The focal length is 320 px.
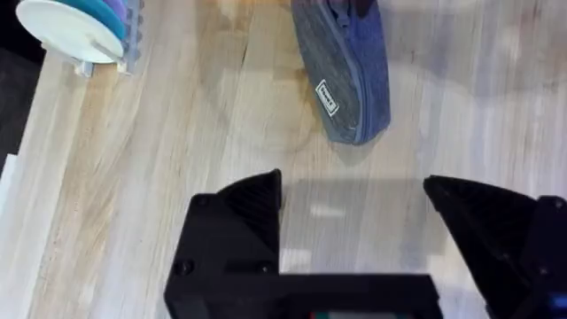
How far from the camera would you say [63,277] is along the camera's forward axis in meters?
0.43

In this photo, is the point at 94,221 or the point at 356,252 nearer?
the point at 356,252

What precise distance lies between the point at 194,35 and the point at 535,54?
418mm

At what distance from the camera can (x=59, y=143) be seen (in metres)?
0.46

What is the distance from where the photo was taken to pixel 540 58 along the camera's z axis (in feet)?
1.19

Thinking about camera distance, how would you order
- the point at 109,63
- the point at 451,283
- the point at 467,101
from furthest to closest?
the point at 109,63 → the point at 467,101 → the point at 451,283

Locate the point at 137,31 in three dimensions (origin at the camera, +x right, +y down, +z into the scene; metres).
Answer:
(-0.206, -0.189, 0.464)

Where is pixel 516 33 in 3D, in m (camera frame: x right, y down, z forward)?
(0.271, -0.149, 0.370)

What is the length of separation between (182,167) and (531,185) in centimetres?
40.5

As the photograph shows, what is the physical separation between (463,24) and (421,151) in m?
0.16

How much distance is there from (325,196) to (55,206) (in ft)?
1.22

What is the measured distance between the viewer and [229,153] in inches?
16.23

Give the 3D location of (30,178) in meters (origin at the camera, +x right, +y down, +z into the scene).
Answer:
(-0.359, 0.022, 0.462)

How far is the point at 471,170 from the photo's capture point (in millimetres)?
358

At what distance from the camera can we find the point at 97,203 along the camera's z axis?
1.433 ft

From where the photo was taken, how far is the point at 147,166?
43.1cm

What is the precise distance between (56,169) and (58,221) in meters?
0.07

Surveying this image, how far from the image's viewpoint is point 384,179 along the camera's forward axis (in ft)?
1.22

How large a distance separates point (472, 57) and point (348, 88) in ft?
0.57

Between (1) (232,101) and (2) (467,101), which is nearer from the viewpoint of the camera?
(2) (467,101)

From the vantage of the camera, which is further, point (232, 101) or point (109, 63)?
point (109, 63)

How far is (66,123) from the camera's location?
0.46 meters

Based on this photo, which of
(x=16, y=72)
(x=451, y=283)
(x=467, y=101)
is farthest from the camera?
(x=16, y=72)
